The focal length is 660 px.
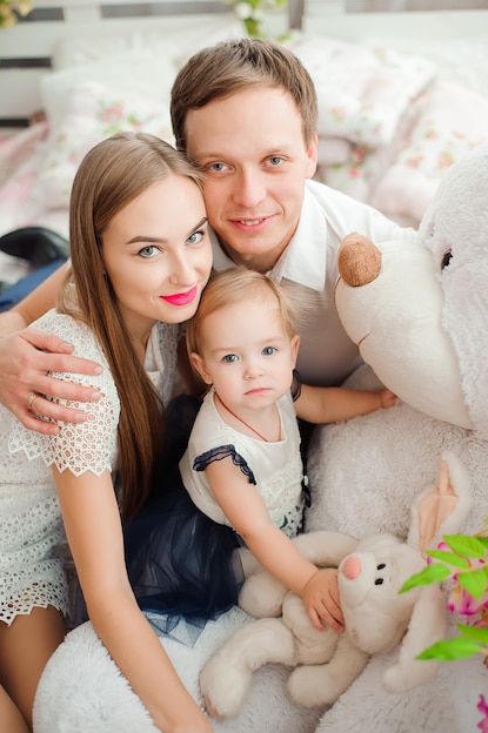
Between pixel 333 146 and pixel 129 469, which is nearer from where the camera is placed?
pixel 129 469

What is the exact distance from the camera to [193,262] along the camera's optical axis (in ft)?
3.20

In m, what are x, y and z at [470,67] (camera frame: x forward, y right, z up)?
(2.06, 0.71, 0.93)

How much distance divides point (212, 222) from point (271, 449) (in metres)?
0.39

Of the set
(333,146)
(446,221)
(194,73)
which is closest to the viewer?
(446,221)

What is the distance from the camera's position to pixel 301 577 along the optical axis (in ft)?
3.01

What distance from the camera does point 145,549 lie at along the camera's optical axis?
1024mm

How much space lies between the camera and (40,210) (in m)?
2.12

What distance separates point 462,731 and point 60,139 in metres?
2.00

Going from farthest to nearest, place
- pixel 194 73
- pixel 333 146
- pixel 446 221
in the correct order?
pixel 333 146, pixel 194 73, pixel 446 221

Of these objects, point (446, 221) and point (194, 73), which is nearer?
point (446, 221)

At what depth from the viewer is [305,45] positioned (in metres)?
2.14

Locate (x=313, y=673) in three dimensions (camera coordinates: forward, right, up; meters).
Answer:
(0.87, 0.09, -0.40)

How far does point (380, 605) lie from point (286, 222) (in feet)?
2.06

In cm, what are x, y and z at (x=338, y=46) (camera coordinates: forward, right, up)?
(215, 31, 104)

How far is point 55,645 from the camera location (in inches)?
40.5

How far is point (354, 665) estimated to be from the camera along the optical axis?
0.86 m

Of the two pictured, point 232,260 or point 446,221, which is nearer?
point 446,221

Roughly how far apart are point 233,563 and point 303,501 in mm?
157

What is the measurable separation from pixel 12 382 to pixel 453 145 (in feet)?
4.70

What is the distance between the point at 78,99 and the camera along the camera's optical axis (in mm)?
2178

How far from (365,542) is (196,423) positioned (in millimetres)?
305

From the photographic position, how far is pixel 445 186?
94cm
